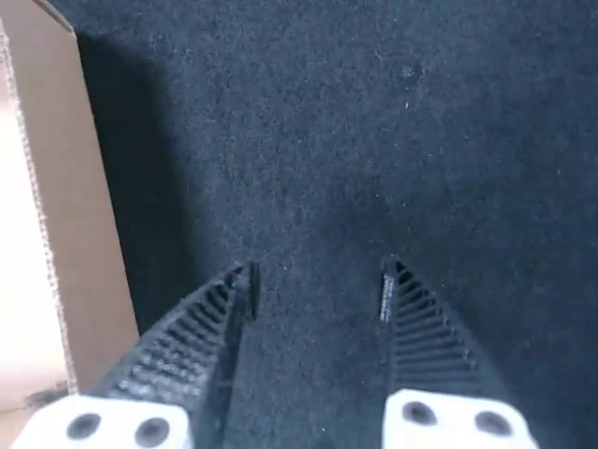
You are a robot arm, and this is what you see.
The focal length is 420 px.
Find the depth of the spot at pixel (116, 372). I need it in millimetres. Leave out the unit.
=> 87
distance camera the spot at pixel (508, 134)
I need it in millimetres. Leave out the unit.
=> 176
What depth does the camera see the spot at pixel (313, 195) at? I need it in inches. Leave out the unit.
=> 7.0
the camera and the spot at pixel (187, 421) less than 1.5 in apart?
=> No.
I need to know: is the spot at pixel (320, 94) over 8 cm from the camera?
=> Yes.
